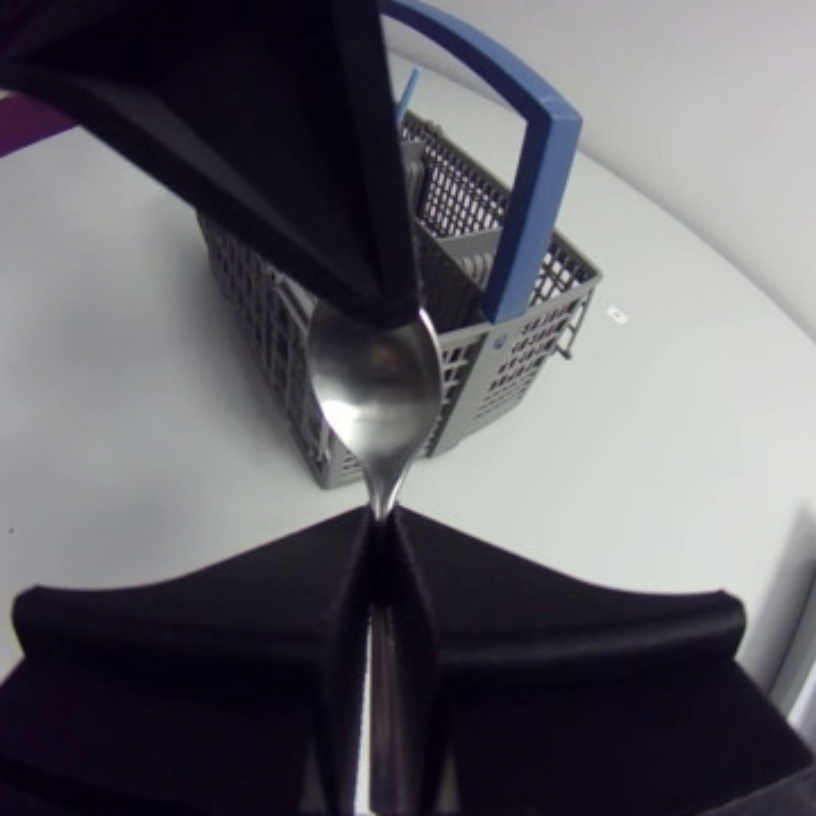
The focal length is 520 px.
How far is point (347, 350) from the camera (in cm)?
10.3
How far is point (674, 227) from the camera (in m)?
0.542
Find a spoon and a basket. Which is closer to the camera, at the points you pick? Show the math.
Spoon: at (375, 366), depth ≈ 10.3 cm
Basket: at (495, 352), depth ≈ 22.5 cm
Compare the depths: 10.3 < 22.5
Answer: spoon
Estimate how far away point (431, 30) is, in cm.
16.8
